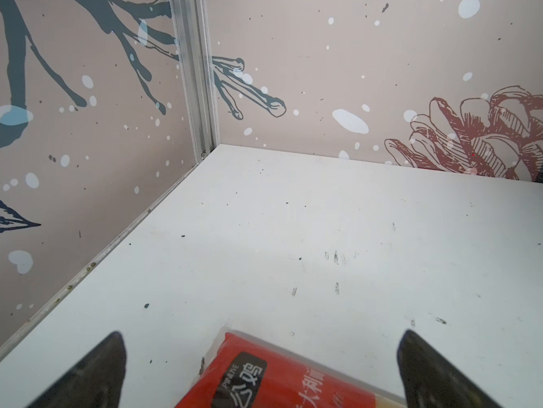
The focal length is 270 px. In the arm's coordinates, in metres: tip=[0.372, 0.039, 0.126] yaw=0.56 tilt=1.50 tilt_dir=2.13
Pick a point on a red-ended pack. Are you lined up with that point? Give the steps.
Red-ended pack: at (276, 395)
Where the gripper would land if lowered straight down: below the picture
Offset right in the picture ≈ 0.010 m
Offset up in the picture ≈ 0.023 m
Picture right, in the arm's axes = (cos(yaw), sin(yaw)) = (cos(0.56), sin(0.56)) = (0.847, 0.531)
Picture up, in the arm's axes = (-sin(yaw), cos(yaw)) = (-0.531, 0.847)
Move = offset right × picture right + offset up × picture up = 0.010 × (0.847, 0.531) + 0.023 × (-0.531, 0.847) = (-0.004, 0.025) m
Goal = tip + move = (0.372, 0.039) + (-0.004, 0.025) = (0.368, 0.064) m
Distance to move = √((-0.004)² + 0.025²) = 0.025 m
Lined up (within 0.02 m)? 0.025 ≥ 0.02, so no
